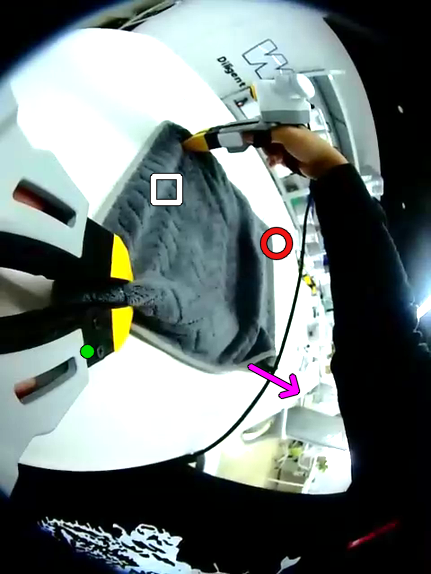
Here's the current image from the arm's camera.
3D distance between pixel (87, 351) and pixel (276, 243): 25.4 inches
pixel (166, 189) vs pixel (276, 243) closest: pixel (166, 189)
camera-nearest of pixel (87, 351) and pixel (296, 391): pixel (87, 351)
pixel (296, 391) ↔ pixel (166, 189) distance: 28.7 inches
